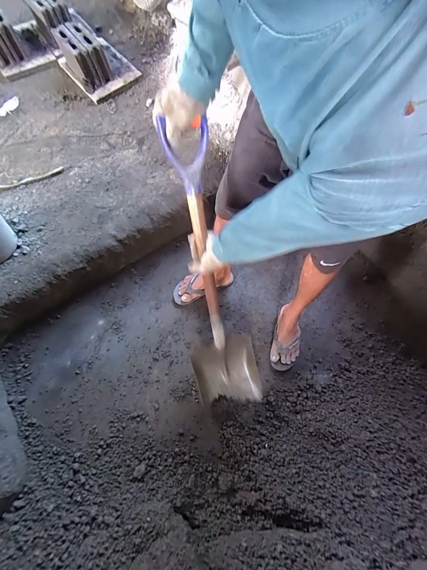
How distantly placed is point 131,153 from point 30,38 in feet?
3.79

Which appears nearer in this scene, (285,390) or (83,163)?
(285,390)

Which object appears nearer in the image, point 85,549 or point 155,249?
point 85,549

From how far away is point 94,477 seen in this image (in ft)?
2.77

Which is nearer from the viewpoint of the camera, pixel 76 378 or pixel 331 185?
pixel 331 185

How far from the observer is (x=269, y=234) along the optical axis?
38.9 cm

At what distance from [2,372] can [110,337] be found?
392 mm

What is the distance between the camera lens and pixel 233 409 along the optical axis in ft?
3.15

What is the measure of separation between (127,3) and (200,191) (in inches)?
72.83

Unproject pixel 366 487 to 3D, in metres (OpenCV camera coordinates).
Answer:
(0.439, 0.582, 0.750)

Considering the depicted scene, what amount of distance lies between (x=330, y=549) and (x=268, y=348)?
1.885ft

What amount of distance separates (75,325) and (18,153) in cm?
85.0

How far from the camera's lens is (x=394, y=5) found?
0.429 ft

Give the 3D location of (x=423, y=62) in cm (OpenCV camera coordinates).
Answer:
(10.5, -11.2, 13.1)

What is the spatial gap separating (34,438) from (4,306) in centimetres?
46.4

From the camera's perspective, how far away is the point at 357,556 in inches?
25.47

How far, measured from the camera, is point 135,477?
0.84 metres

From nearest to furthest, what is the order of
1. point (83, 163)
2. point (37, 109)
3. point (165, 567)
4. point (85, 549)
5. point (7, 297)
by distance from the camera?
point (165, 567), point (85, 549), point (7, 297), point (83, 163), point (37, 109)

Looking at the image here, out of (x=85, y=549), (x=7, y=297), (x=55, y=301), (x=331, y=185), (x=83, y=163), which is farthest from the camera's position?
(x=83, y=163)

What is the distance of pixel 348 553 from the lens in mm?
656

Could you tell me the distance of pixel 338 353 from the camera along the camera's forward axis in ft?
3.46

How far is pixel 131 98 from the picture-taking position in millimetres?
1329

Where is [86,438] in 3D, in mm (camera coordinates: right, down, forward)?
(-439, 529, 900)
